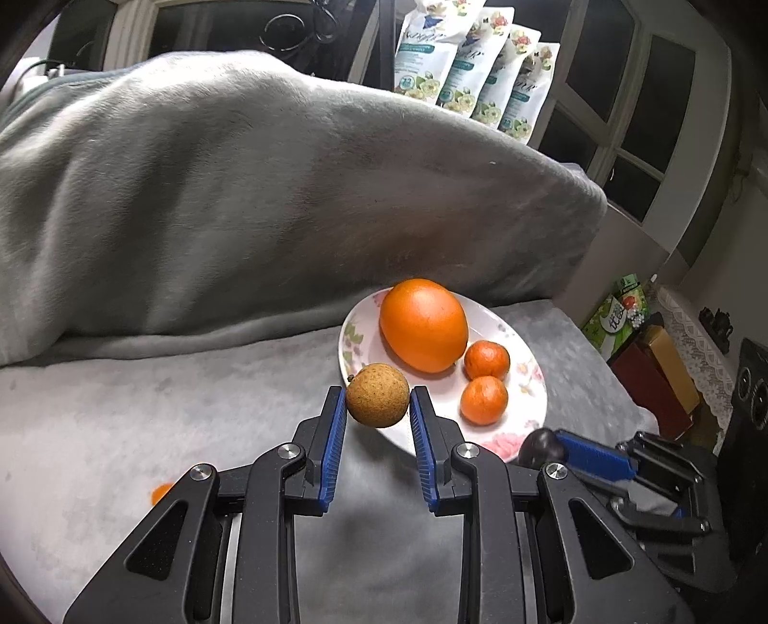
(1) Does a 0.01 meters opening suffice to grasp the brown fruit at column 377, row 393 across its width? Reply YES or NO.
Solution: NO
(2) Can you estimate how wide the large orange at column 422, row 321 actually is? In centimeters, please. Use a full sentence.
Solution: A gripper closing on the large orange at column 422, row 321 needs an opening of about 6.3 centimeters.
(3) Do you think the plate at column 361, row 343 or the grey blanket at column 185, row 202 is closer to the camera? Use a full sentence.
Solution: Between the plate at column 361, row 343 and the grey blanket at column 185, row 202, the one closer to the camera is the grey blanket.
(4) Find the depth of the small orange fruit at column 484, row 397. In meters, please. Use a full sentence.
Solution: The small orange fruit at column 484, row 397 has a depth from the camera of 0.199 meters.
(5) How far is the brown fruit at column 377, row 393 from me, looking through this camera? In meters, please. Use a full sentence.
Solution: Measured from the camera, the brown fruit at column 377, row 393 is 0.111 meters away.
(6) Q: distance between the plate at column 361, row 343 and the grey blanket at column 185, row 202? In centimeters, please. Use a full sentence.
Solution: Between the plate at column 361, row 343 and the grey blanket at column 185, row 202, the distance is 16.1 centimeters.
